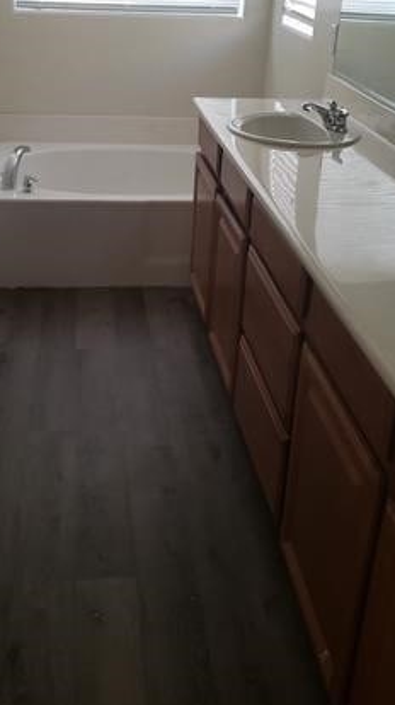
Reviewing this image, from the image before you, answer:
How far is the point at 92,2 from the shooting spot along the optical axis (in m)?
3.52

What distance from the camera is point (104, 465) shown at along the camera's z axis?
2160 mm

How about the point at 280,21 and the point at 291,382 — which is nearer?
the point at 291,382

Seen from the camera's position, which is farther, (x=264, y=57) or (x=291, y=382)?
(x=264, y=57)

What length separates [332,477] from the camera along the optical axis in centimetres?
139

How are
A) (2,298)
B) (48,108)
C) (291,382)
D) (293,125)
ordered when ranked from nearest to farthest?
1. (291,382)
2. (293,125)
3. (2,298)
4. (48,108)

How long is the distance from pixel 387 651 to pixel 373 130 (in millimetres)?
1603

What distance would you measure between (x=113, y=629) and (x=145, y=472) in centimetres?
54

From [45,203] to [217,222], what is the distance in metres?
0.88

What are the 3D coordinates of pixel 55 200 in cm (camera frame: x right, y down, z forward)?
(-58, -62, 299)

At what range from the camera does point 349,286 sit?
1348 mm

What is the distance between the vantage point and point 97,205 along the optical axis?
301 cm

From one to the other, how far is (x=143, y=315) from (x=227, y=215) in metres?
0.83

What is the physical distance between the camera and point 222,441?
229 centimetres

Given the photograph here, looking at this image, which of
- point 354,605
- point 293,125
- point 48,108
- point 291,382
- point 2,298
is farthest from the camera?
point 48,108

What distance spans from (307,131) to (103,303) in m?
1.13

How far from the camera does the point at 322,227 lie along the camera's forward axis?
1.61 metres

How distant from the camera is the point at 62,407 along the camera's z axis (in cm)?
239

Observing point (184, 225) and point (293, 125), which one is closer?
point (293, 125)

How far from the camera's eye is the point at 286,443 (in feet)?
5.61

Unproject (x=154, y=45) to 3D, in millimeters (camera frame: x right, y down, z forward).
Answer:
(-217, -1538, 3635)

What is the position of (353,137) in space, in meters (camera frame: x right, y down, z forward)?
(0.48, -0.67, 2.28)

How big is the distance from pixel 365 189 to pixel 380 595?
3.52 feet
